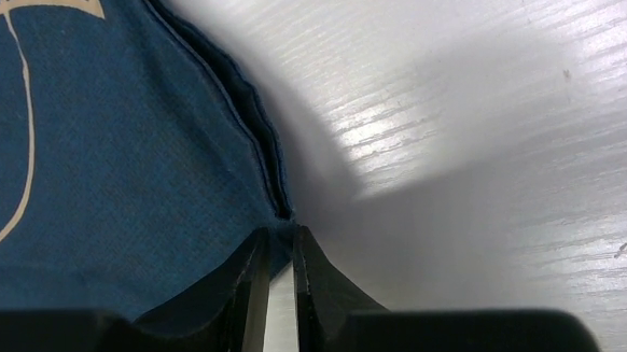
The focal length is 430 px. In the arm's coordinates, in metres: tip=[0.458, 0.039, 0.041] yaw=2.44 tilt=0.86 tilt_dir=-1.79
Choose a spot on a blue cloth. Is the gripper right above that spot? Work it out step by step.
Blue cloth: pixel (89, 136)
Where the gripper would land: (283, 236)
Error right in the picture: about -0.088 m
Error up in the picture: about 0.036 m
Picture right, in the arm's axes = (cos(yaw), sin(yaw)) = (cos(2.44), sin(2.44)) = (-0.764, 0.645)
Picture up, in the arm's axes = (-sin(yaw), cos(yaw)) = (-0.645, -0.764)
Move = error right * picture right + error up * picture up = -0.088 * (-0.764, 0.645) + 0.036 * (-0.645, -0.764) = (0.044, -0.084) m
Target = tip + move = (0.458, 0.039) + (0.044, -0.084) = (0.502, -0.045) m
Distance to move = sqrt(0.044^2 + (-0.084)^2) = 0.095 m
Lined up (within 0.02 m)? 0.095 >= 0.02, so no
